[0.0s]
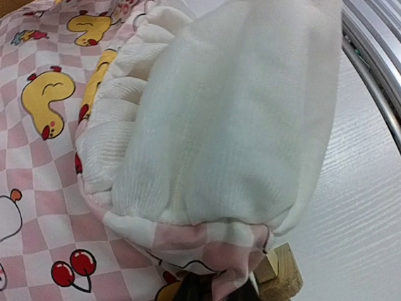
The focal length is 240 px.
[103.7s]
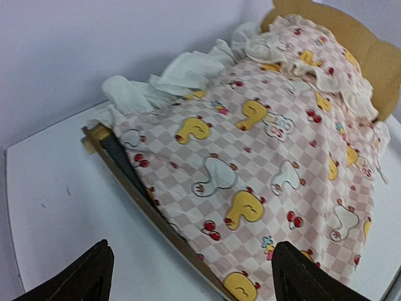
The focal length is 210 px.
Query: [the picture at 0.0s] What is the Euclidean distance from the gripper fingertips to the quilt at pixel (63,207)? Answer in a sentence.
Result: The distance separating the quilt at pixel (63,207) from the fingertips is 8.3 centimetres.
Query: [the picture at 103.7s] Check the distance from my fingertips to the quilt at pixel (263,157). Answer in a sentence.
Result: The straight-line distance between the gripper tips and the quilt at pixel (263,157) is 18.1 centimetres.
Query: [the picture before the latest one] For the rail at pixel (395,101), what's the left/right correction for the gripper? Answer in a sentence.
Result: With respect to the gripper tips, the lateral displacement of the rail at pixel (395,101) is 17.9 centimetres right.
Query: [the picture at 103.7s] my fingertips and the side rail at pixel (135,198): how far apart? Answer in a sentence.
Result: The side rail at pixel (135,198) lies roughly 16.0 centimetres from the fingertips.
